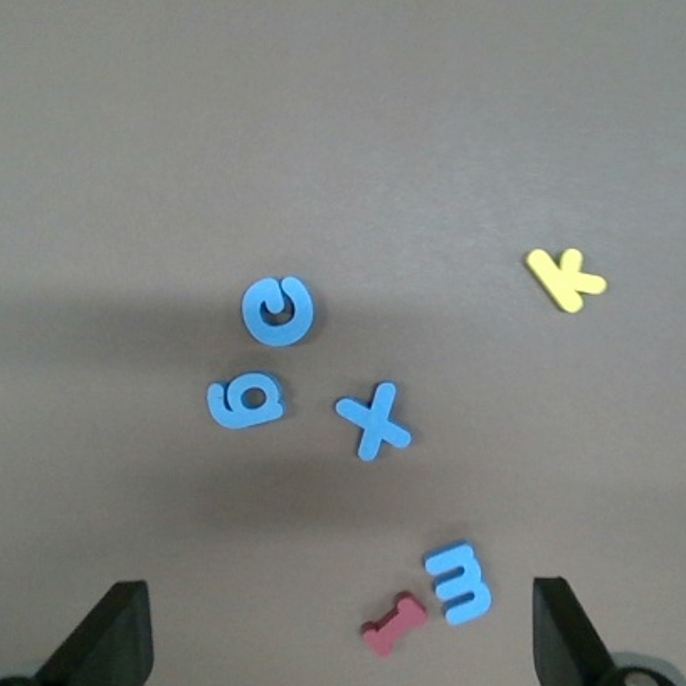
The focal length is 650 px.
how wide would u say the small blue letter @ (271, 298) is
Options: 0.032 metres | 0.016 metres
0.032 metres
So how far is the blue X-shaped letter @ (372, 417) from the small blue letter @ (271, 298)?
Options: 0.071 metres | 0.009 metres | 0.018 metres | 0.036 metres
0.071 metres
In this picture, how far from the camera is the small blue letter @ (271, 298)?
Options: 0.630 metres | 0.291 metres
0.291 metres
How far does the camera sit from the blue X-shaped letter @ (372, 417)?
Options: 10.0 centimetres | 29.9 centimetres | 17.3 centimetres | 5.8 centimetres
29.9 centimetres
